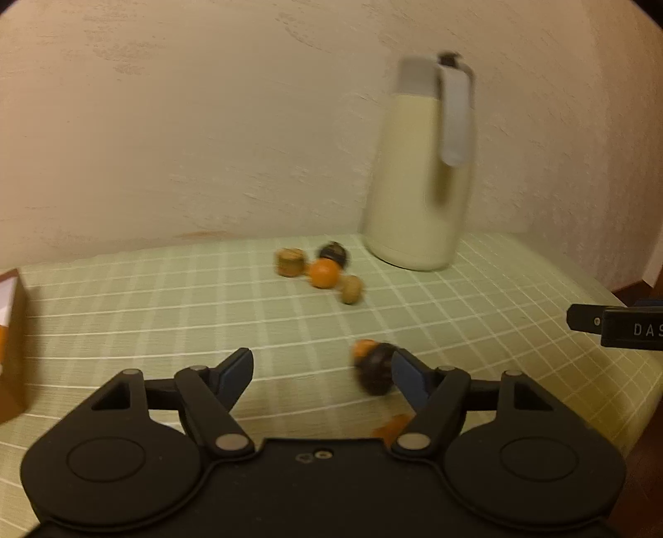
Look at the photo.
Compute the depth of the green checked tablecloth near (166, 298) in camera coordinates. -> 29.4 cm.
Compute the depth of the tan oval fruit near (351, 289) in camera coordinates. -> 30.0 cm.
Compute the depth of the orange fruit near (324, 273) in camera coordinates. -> 32.0 cm.
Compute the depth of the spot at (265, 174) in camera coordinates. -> 40.0 cm.
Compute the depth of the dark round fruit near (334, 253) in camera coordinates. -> 35.9 cm.
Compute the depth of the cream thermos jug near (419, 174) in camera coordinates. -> 31.6 cm.
